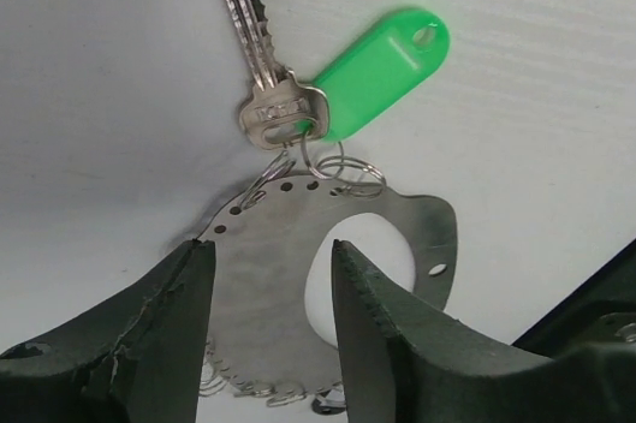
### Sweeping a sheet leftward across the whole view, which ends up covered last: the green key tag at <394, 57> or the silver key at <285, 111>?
The silver key.

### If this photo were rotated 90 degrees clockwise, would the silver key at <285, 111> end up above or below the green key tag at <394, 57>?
Above.

